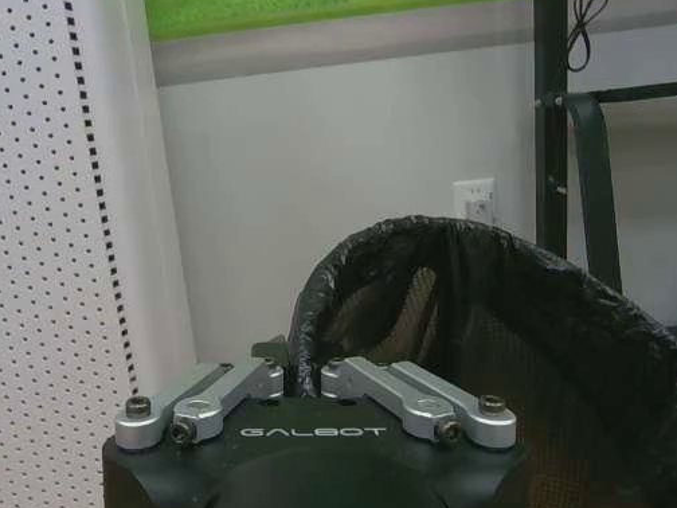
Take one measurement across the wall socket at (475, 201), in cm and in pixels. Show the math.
True size ~ 7.9 cm
Endpoints: (455, 202), (495, 201)
Apparent size = sqrt((495 - 455)**2 + (202 - 201)**2) = 40 px
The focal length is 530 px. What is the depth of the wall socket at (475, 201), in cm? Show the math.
Distance = focal length * true size / apparent size = 530 * 7.9 / 40 = 104.7 cm
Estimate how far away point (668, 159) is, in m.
1.073
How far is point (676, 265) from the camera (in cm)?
112.1
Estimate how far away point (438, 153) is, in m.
1.069
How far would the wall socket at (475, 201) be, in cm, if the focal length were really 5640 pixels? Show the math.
Distance = focal length * true size / apparent size = 5640 * 7.9 / 40 = 1113.9 cm
